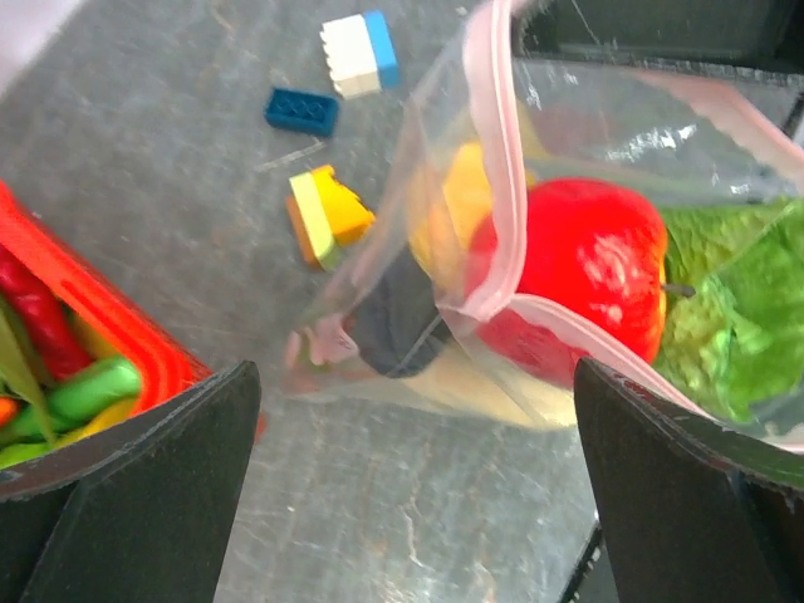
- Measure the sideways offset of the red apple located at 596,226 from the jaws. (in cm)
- 6.2 cm to the right.
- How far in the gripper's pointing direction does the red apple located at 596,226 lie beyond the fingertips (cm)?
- 5.7 cm.
